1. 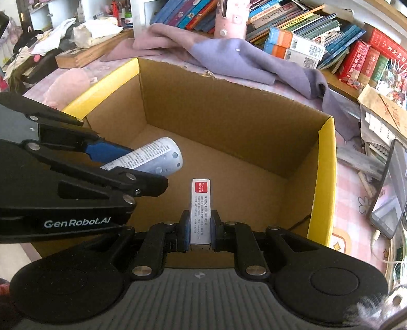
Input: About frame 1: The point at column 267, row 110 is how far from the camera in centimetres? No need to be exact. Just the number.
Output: 19
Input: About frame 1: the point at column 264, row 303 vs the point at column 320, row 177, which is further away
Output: point at column 320, row 177
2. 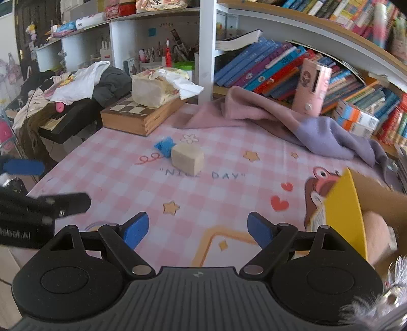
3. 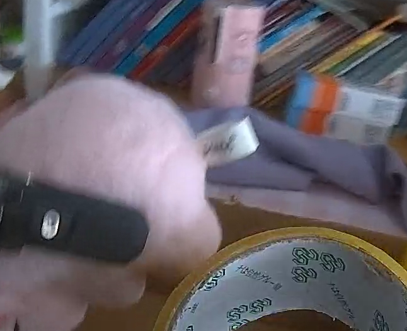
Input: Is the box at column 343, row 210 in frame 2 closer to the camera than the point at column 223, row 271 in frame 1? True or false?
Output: false
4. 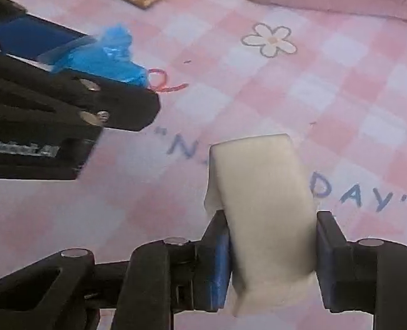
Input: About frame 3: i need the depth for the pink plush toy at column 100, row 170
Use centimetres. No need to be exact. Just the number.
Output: 14
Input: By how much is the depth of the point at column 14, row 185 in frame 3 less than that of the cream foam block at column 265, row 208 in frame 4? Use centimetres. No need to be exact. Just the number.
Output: 4
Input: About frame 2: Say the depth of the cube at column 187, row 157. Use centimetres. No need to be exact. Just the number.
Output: 32
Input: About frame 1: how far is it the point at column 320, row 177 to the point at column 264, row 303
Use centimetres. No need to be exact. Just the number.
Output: 13
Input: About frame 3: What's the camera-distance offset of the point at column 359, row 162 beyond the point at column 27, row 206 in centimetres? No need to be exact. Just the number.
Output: 47
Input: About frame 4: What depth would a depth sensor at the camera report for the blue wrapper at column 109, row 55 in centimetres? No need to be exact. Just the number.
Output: 19
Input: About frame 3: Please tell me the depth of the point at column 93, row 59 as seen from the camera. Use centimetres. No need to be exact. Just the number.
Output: 78
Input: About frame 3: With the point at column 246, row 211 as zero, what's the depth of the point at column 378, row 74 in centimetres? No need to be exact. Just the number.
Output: 30
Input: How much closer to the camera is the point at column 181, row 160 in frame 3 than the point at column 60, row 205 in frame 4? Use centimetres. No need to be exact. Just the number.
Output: 10
